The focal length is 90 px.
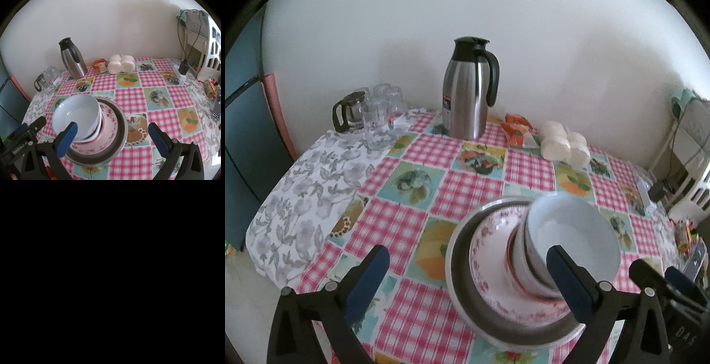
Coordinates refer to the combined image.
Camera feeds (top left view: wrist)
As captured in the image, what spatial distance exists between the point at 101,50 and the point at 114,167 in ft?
2.181

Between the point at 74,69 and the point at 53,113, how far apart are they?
28.9cm

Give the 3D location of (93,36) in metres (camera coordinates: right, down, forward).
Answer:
(-0.128, -0.424, 0.465)

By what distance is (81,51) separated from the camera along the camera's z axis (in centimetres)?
55.6

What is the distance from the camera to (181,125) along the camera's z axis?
0.716 ft

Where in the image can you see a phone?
(216,105)

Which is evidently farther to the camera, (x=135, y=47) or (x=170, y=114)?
(x=135, y=47)

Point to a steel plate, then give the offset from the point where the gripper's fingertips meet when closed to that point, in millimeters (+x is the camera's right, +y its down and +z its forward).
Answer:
(121, 127), offset (25, 48, 98)

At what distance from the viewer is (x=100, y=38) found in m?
0.479

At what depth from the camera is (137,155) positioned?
0.202m

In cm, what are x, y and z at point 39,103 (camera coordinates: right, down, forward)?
(-53.2, 4.4, 44.9)

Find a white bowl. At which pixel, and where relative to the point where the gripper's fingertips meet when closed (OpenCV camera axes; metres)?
(77, 110), offset (-0.086, -0.004, 0.063)

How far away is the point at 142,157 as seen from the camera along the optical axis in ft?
0.641

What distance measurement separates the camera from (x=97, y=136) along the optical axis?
172mm

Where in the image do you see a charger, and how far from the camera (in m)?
[182, 69], 0.311 m

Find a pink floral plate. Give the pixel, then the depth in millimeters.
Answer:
(110,122), 259 millimeters

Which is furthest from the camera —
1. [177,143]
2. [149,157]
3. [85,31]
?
[85,31]

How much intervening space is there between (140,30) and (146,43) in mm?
100

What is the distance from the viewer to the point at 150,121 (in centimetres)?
26.4

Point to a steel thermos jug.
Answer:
[73,61]

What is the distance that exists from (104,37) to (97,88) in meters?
0.372

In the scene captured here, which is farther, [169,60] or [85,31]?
[169,60]

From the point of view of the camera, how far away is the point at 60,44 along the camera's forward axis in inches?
13.64
